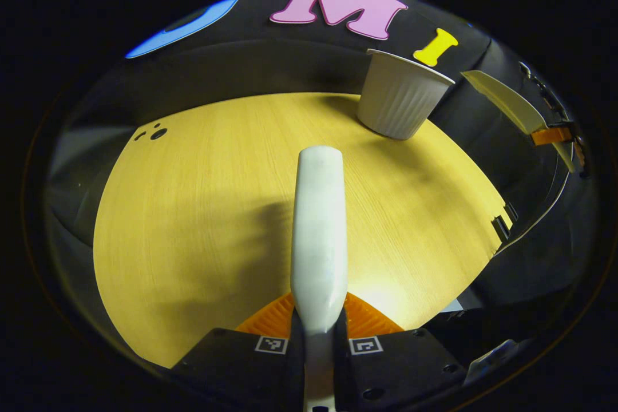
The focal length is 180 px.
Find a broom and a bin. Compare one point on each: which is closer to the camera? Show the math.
Broom: at (319, 229), depth ≈ 11.4 cm
Bin: at (399, 103), depth ≈ 29.4 cm
Depths: 11.4 < 29.4
Answer: broom
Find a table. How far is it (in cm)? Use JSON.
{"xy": [190, 218], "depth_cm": 20.6}
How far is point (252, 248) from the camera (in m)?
0.20
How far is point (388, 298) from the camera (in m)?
0.19
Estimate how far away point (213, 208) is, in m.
0.22
